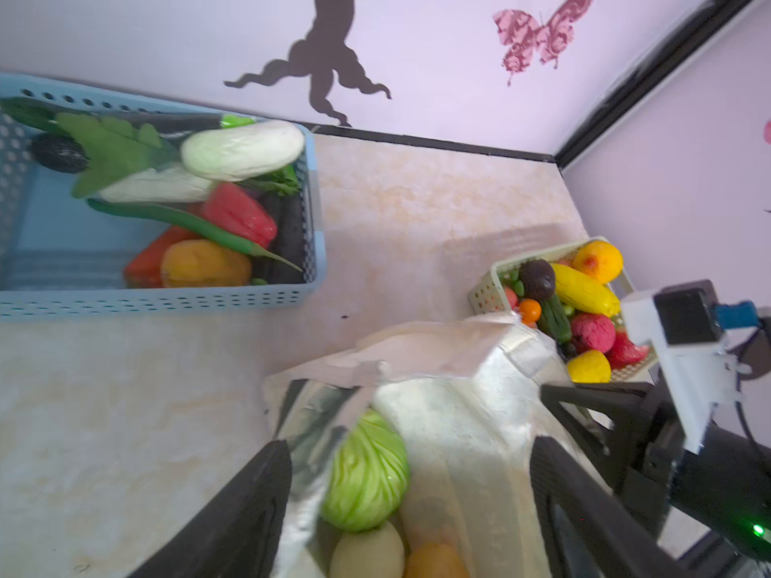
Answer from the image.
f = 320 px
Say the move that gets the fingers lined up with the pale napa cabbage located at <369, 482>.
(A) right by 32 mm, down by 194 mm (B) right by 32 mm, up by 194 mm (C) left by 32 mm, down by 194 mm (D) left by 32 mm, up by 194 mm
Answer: (C)
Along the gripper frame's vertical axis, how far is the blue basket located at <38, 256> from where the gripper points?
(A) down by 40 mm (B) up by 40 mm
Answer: (A)
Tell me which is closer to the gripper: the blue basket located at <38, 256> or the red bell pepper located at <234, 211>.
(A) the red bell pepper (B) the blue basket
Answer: (A)
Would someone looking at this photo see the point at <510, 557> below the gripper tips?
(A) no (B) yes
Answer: (B)
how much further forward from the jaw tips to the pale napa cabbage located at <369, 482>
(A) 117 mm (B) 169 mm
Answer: (A)
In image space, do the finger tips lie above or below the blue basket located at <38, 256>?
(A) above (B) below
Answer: (B)
